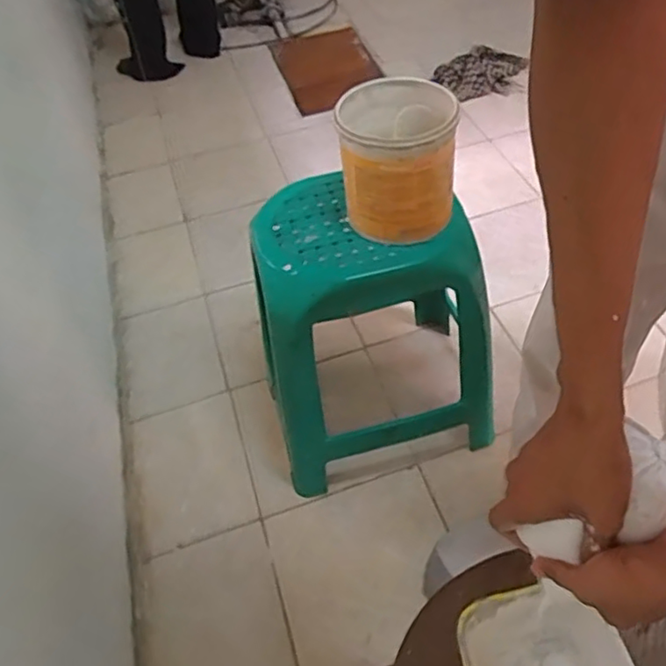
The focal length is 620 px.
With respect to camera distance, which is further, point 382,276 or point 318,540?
point 318,540

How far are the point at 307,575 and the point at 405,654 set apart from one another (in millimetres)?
548

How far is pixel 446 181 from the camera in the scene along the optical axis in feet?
2.636

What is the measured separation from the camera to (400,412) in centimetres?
127.8

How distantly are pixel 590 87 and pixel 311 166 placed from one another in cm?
166.0

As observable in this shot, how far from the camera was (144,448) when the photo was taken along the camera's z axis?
128.5 cm

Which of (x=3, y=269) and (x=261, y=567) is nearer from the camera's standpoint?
(x=261, y=567)

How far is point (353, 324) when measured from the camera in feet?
4.497

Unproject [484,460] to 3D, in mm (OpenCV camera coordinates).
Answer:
(281, 235, 1133)

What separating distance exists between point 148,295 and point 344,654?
0.990m

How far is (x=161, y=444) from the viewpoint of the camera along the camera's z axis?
4.234 ft

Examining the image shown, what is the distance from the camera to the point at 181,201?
1844 millimetres

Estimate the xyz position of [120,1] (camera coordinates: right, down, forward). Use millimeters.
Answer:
(-741, -1162, 2202)

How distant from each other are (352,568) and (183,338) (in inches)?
26.92

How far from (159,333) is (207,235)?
0.354 m

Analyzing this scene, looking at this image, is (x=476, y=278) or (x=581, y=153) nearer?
(x=581, y=153)

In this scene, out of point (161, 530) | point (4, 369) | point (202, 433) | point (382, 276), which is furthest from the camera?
point (4, 369)

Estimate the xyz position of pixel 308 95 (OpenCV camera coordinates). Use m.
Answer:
(-0.086, -0.849, 2.209)

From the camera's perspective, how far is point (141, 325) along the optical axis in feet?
5.022

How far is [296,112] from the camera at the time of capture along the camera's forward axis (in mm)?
2105

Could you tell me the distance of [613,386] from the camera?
0.400 m

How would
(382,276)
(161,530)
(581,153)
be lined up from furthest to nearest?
1. (161,530)
2. (382,276)
3. (581,153)

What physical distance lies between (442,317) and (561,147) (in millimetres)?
1012
